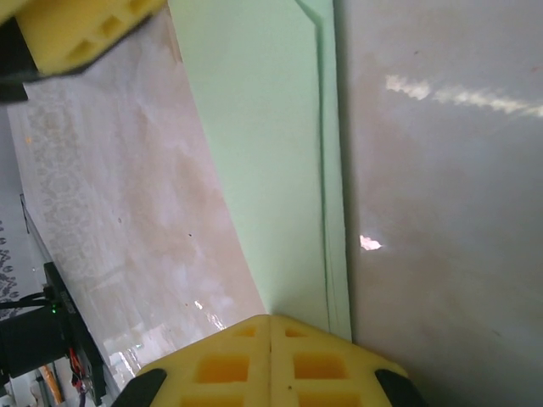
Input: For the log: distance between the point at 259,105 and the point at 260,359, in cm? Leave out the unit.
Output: 5.6
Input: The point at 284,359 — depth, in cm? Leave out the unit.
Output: 6.7
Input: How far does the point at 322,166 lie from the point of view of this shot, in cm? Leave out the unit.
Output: 7.0
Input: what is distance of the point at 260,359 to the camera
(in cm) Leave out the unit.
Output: 6.7
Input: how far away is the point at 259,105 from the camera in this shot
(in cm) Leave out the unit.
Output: 7.9
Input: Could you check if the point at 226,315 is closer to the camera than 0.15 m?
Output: Yes
